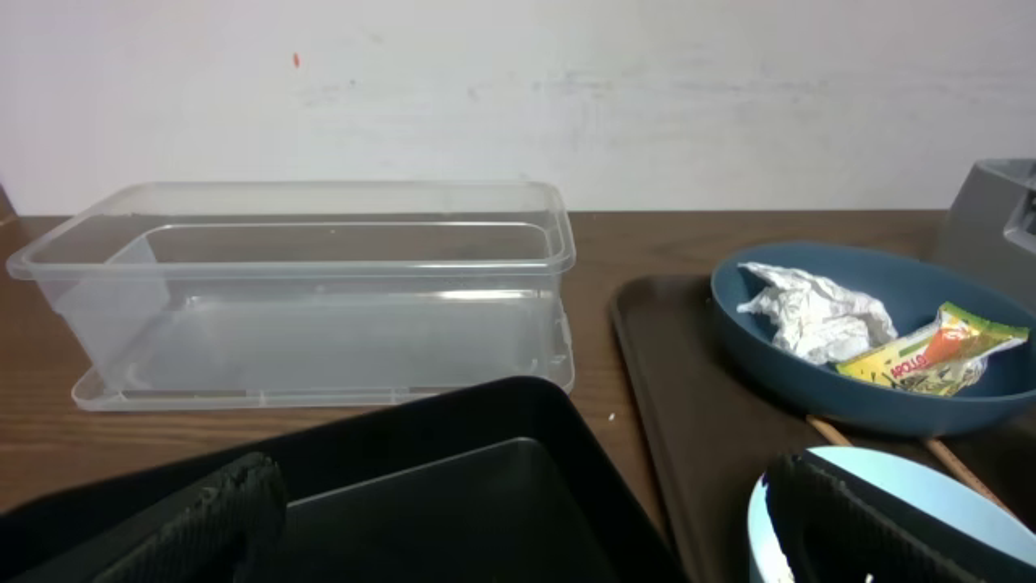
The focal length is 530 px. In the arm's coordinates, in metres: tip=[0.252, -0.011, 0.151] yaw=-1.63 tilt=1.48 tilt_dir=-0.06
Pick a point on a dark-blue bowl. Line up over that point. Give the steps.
Dark-blue bowl: at (912, 284)
Going straight down, the gripper lands: below the picture
Gap right in the picture ≈ 0.303 m
Gap up in the picture ≈ 0.280 m
Picture right, in the arm's axes = (cos(yaw), sin(yaw)) = (cos(-1.63), sin(-1.63)) = (-0.059, -0.998)
Picture up, in the arm's axes = (-sin(yaw), cos(yaw)) = (0.998, -0.059)
Move = gap right · picture right + gap up · picture up = 0.303 · (-0.059, -0.998) + 0.280 · (0.998, -0.059) = (0.262, -0.319) m
Target = tip + move = (0.252, -0.011) + (0.262, -0.319) = (0.514, -0.330) m
Distance to move = √(0.262² + (-0.319)²) = 0.413 m
Already lined up (within 0.02 m)? 0.413 ≥ 0.02, so no
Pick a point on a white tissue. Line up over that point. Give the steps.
White tissue: at (832, 323)
Going straight down, the gripper lands: below the picture
Gap right in the picture ≈ 0.220 m
Gap up in the picture ≈ 0.236 m
Picture right, in the arm's axes = (cos(yaw), sin(yaw)) = (cos(-1.63), sin(-1.63)) = (-0.059, -0.998)
Picture up, in the arm's axes = (-sin(yaw), cos(yaw)) = (0.998, -0.059)
Move = gap right · picture right + gap up · picture up = 0.220 · (-0.059, -0.998) + 0.236 · (0.998, -0.059) = (0.223, -0.233) m
Target = tip + move = (0.252, -0.011) + (0.223, -0.233) = (0.475, -0.244) m
Distance to move = √(0.223² + (-0.233)²) = 0.323 m
Already lined up (within 0.02 m)? 0.323 ≥ 0.02, so no
